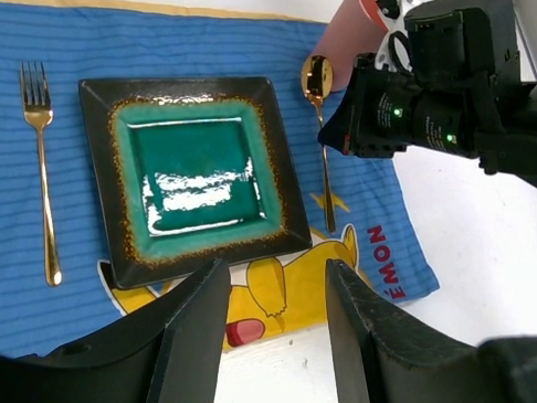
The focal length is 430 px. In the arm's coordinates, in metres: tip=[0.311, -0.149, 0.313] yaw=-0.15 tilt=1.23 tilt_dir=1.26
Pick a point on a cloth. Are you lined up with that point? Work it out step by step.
Cloth: pixel (12, 315)
Going straight down, the gripper lands at: (163, 323)
Offset right in the image: about -0.125 m
Offset up in the image: about 0.004 m
Image right, in the arm's axes = (cos(yaw), sin(yaw)) = (cos(-0.15), sin(-0.15)) = (0.989, -0.149)
Image up, in the arm's axes = (-sin(yaw), cos(yaw)) = (0.149, 0.989)
Move = offset right * image right + offset up * image up = -0.125 * (0.989, -0.149) + 0.004 * (0.149, 0.989) = (-0.123, 0.023) m
Goal = tip + move = (0.311, -0.149) + (-0.123, 0.023) = (0.188, -0.126) m
Distance to move = sqrt((-0.123)^2 + 0.023^2) = 0.125 m
Lined up (within 0.02 m)? 0.125 >= 0.02, so no
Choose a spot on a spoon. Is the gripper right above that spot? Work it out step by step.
Spoon: pixel (316, 74)
Going straight down, the gripper lands at: (163, 323)
Offset right in the image: about 0.145 m
Offset up in the image: about 0.283 m
Image right, in the arm's axes = (cos(yaw), sin(yaw)) = (cos(-0.15), sin(-0.15)) = (0.989, -0.149)
Image up, in the arm's axes = (-sin(yaw), cos(yaw)) = (0.149, 0.989)
Move = offset right * image right + offset up * image up = 0.145 * (0.989, -0.149) + 0.283 * (0.149, 0.989) = (0.186, 0.258) m
Goal = tip + move = (0.311, -0.149) + (0.186, 0.258) = (0.497, 0.109) m
Distance to move = sqrt(0.186^2 + 0.258^2) = 0.318 m
Lined up (within 0.02 m)? 0.318 >= 0.02, so no
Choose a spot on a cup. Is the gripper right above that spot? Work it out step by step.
Cup: pixel (356, 31)
Going straight down, the gripper lands at: (163, 323)
Offset right in the image: about 0.154 m
Offset up in the image: about 0.289 m
Image right, in the arm's axes = (cos(yaw), sin(yaw)) = (cos(-0.15), sin(-0.15)) = (0.989, -0.149)
Image up, in the arm's axes = (-sin(yaw), cos(yaw)) = (0.149, 0.989)
Move = offset right * image right + offset up * image up = 0.154 * (0.989, -0.149) + 0.289 * (0.149, 0.989) = (0.195, 0.263) m
Goal = tip + move = (0.311, -0.149) + (0.195, 0.263) = (0.506, 0.114) m
Distance to move = sqrt(0.195^2 + 0.263^2) = 0.327 m
Lined up (within 0.02 m)? 0.327 >= 0.02, so no
